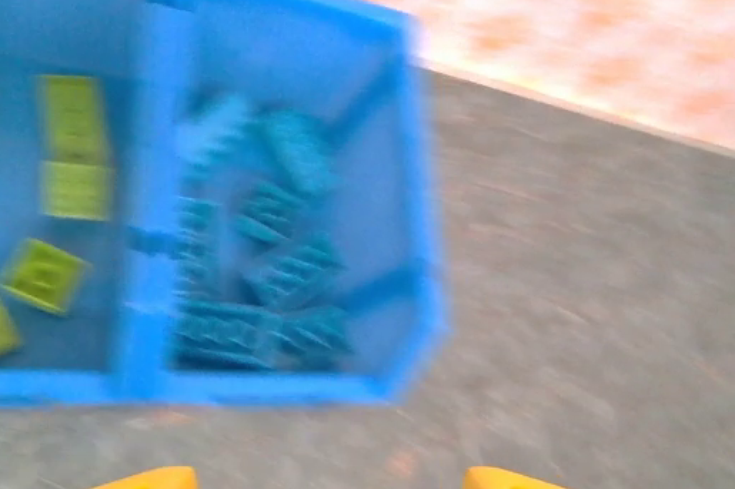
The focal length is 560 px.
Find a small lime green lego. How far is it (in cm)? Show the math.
Position in the image: (44, 275)
Edge pixels: (13, 260), (74, 291)
Apparent size = √((74 - 13)² + (291 - 260)²) = 68 px
Physical size ≈ 3.6 cm
Depth = focal length × physical size / apparent size = 560 × 3.6 / 68 = 29.6 cm
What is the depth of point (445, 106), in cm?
50.7
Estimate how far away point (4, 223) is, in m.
0.330
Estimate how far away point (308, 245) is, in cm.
39.3
